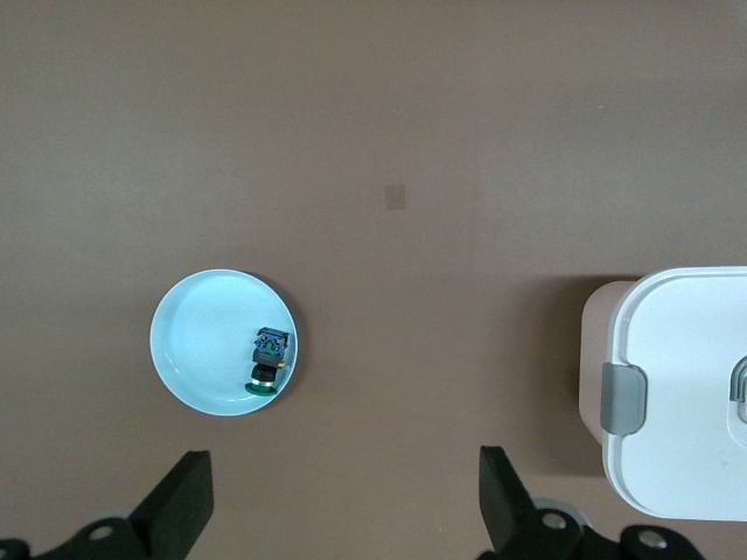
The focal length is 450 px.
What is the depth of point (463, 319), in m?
0.559
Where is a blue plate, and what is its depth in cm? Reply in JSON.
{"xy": [208, 320], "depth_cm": 57.0}
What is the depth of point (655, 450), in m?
0.410
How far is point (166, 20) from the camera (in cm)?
53.8
